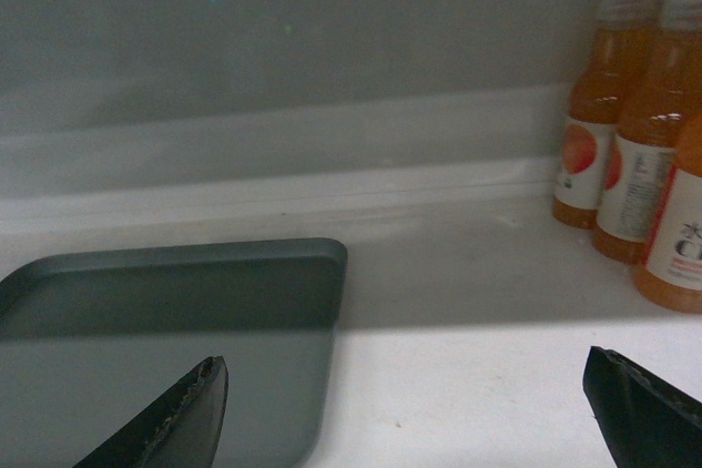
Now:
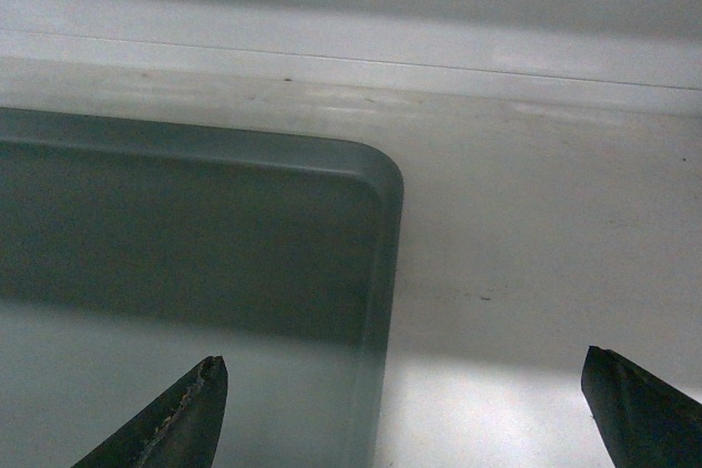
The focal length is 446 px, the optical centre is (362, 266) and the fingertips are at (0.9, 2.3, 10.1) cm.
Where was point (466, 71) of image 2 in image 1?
[388, 193]
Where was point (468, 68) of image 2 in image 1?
[388, 191]
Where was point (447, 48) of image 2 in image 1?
[374, 183]
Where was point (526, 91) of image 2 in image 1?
[423, 199]
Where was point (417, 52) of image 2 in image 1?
[358, 187]
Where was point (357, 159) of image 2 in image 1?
[322, 246]
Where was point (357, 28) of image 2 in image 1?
[321, 180]
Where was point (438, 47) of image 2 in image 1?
[369, 183]
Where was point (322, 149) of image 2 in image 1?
[303, 244]
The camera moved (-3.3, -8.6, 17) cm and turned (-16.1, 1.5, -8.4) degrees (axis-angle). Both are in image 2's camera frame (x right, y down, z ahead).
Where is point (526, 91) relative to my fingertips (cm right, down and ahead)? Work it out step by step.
Same point in image 1: (423, 199)
Lens distortion: small
With the camera's turn undone = (423, 199) rotated by (16.1, -1.5, 8.4) degrees = (435, 72)
Shift in x = 435 − 526 = -91 px
Pixels from centre = 435 − 362 = 73 px
Depth = (focal length × move right − pixels from centre × move ahead) / shift = (446 × (-3.3) − 73 × 17) / (-91) = (-1471.8 − 1241) / (-91) = -2712.8 / (-91) = 29.8 cm
Right of the camera = (x − centre x) × depth / focal length = (526 − 362) × 29.8 / 446 = 11.0 cm
Down from the camera = (y − centre y) × depth / focal length = (91 − 266) × 29.8 / 446 = -11.7 cm
Offset = (right, down, depth) − fingertips = (11.0, -11.7, 29.8) − (0.9, 2.3, 10.1) = (10.1, -14.0, 19.7) cm
Between the fingers? no
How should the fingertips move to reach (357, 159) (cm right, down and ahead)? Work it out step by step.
Same point in image 1: (322, 246)
Lens distortion: small
With the camera's turn undone = (322, 246) rotated by (16.1, -1.5, 8.4) degrees = (321, 108)
Shift in y = 108 − 159 = -51 px
Pixels from centre = 108 − 266 = -158 px
Depth = (focal length × move down − pixels from centre × move ahead) / shift = (446 × (-8.6) − (-158) × 17) / (-51) = (-3835.6 − (-2686)) / (-51) = -1149.6 / (-51) = 22.5 cm
Right of the camera = (x − centre x) × depth / focal length = (357 − 362) × 22.5 / 446 = -0.3 cm
Down from the camera = (y − centre y) × depth / focal length = (159 − 266) × 22.5 / 446 = -5.4 cm
Offset = (right, down, depth) − fingertips = (-0.3, -5.4, 22.5) − (0.9, 2.3, 10.1) = (-1.2, -7.7, 12.4) cm
Between the fingers? no
